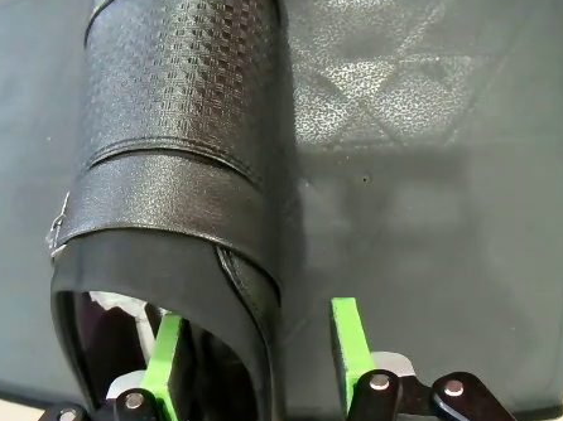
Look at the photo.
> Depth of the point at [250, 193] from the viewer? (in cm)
Roughly 13.0 centimeters from the viewpoint.
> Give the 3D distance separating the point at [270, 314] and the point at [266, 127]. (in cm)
approx 5.9 centimeters
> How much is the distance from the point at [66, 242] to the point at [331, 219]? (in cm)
My estimate is 11.5 centimeters.
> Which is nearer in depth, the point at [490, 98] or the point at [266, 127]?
The point at [266, 127] sits closer.
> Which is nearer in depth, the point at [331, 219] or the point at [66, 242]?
The point at [66, 242], I think.
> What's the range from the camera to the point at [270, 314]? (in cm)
About 12.8 centimeters.
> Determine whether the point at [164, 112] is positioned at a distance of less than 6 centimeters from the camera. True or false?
False
